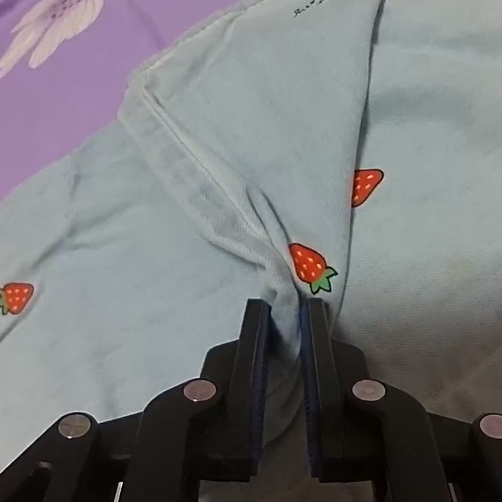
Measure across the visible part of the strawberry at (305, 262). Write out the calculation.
True span ≈ 1.9 cm
Edge pixels: (290, 245), (331, 291)
Span in pixels = √((331 − 290)² + (291 − 245)²) = 62 px
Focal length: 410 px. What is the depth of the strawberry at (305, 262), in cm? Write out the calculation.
Distance = focal length × true span ÷ span in pixels = 410 × 1.9 ÷ 62 = 12.6 cm
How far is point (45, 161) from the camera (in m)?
0.212
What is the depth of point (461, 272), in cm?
11.2
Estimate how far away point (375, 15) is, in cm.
16.1
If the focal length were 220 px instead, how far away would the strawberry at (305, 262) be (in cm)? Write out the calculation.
Distance = focal length × true span ÷ span in pixels = 220 × 1.9 ÷ 62 = 6.7 cm
